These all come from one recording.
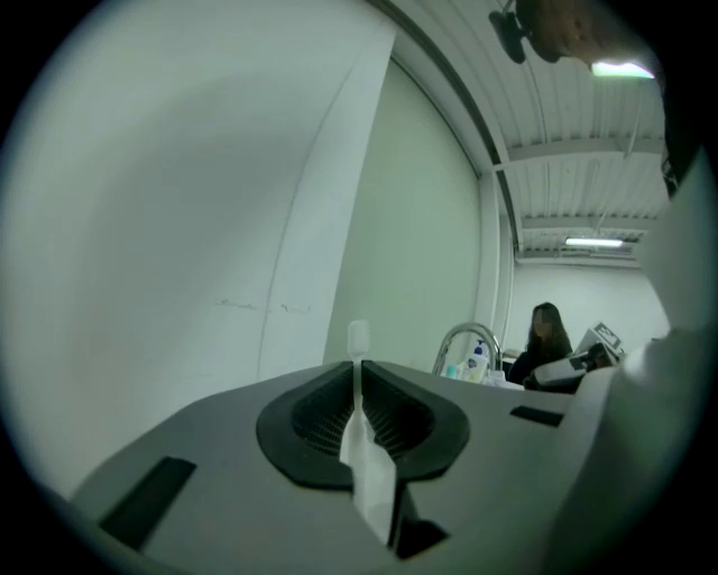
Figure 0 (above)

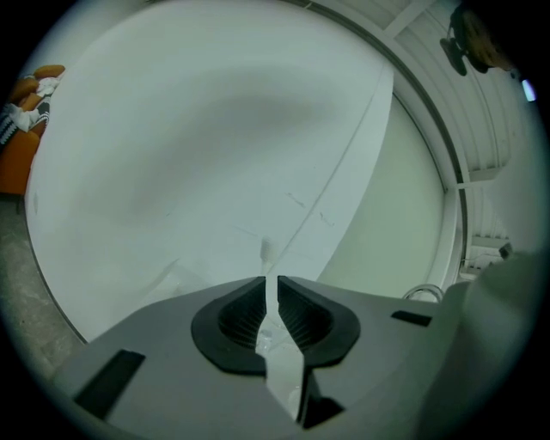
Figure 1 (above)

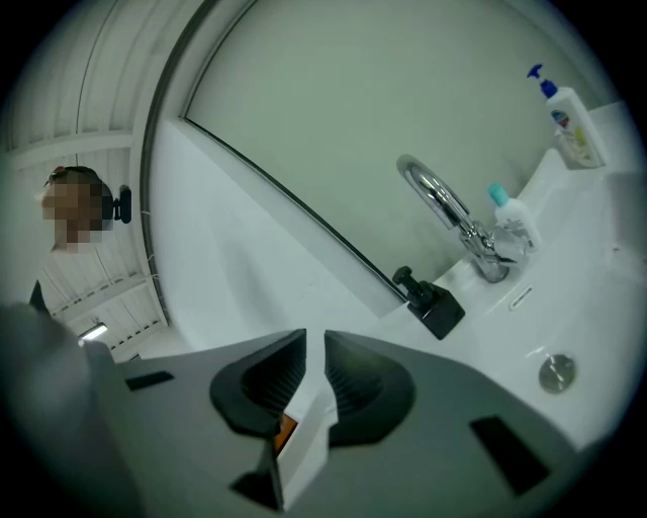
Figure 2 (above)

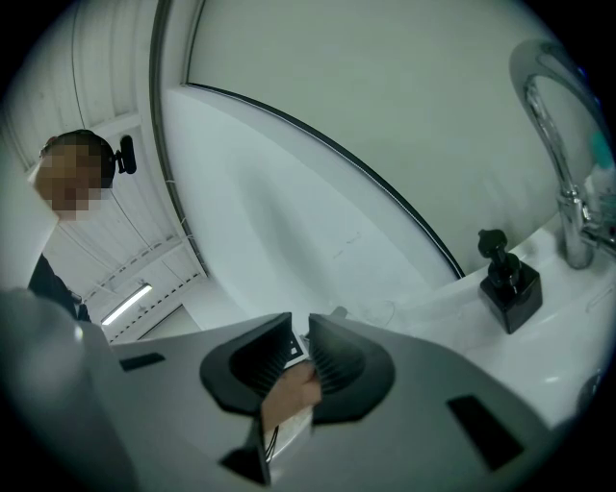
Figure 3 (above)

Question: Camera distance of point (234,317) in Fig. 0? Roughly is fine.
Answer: 167 mm

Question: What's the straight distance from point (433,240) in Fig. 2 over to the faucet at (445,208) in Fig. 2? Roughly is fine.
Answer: 399 mm

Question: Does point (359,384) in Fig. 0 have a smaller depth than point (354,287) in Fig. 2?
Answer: yes

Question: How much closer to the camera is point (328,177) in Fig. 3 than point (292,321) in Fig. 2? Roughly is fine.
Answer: 231 mm

